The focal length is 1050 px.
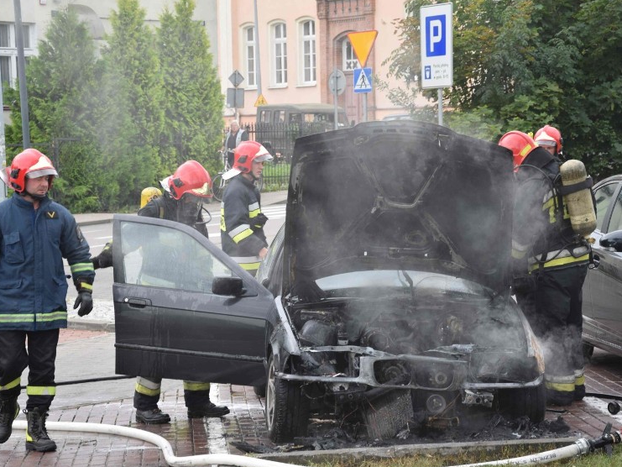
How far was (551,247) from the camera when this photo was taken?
728cm

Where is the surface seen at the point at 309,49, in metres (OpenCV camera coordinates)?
(-0.08, -8.38, 47.90)

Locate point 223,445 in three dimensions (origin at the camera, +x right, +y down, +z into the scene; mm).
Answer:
(-532, 1292, 6387)

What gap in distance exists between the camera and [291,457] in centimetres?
560

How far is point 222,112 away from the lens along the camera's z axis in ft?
95.8

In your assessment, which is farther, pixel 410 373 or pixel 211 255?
pixel 211 255

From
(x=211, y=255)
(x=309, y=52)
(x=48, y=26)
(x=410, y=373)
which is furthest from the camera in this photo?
(x=309, y=52)

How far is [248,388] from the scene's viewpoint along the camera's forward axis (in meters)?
8.27

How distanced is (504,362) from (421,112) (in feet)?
26.8

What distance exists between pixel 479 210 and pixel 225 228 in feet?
8.36

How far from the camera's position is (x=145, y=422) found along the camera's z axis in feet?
22.9

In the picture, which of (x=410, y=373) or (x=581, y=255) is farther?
(x=581, y=255)

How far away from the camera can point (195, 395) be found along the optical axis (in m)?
7.12

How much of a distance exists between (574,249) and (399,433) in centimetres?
206

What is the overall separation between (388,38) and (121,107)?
20396 mm

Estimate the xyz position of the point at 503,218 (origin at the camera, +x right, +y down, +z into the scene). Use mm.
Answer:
(1187, -91, 6488)

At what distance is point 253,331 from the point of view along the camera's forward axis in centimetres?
671

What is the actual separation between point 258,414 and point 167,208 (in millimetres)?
1695

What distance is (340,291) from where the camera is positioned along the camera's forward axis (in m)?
6.71

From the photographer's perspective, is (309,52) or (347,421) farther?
(309,52)

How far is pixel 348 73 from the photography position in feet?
153

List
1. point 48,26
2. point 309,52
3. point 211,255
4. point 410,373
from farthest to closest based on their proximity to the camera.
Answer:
1. point 309,52
2. point 48,26
3. point 211,255
4. point 410,373

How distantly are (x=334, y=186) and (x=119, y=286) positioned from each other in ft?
5.28
